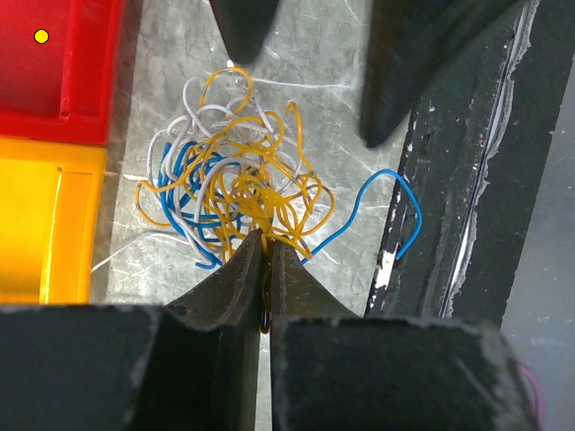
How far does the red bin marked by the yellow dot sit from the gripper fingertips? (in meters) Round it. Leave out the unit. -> 0.20
